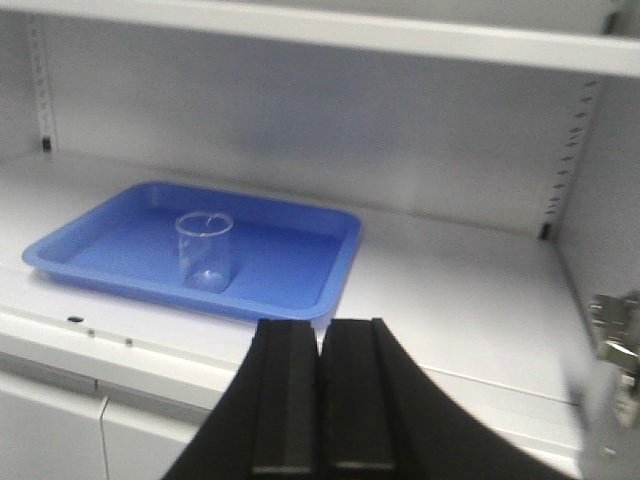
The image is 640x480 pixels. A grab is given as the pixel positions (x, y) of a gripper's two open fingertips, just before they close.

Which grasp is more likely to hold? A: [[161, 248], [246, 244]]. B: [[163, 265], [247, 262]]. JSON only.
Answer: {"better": "A", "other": "misses"}

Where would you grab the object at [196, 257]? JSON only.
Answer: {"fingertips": [[168, 242], [240, 240]]}

